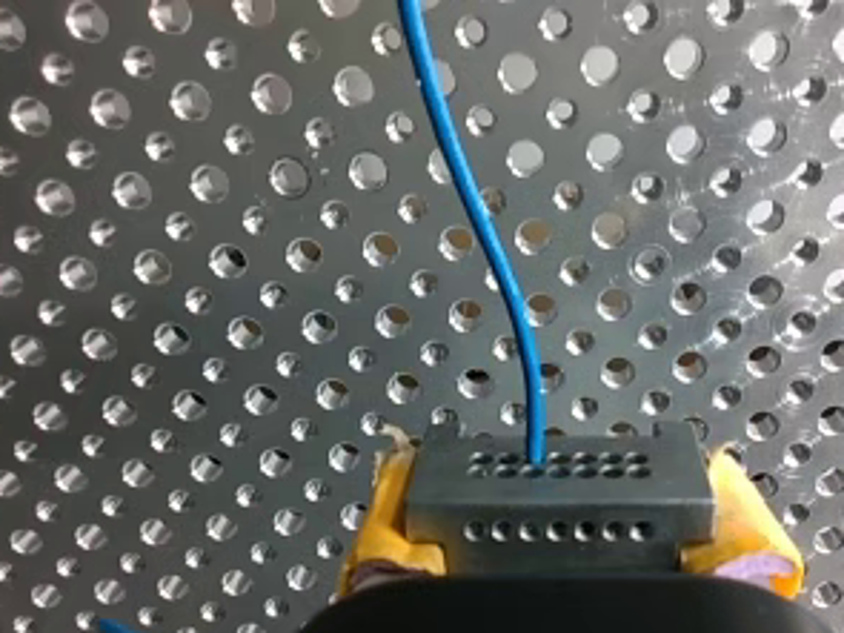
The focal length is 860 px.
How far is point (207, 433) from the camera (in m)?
0.25
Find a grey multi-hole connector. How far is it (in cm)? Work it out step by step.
Pixel: (596, 511)
Endpoints: (407, 501), (710, 497)
Size in pixels = sqrt((710 - 407)^2 + (501 - 497)^2) = 303 px
Actual size ≈ 4.0 cm
Depth = focal length * actual size / size in pixels = 860 * 4.0 / 303 = 11.4 cm
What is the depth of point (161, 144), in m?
0.22
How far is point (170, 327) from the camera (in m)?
0.24
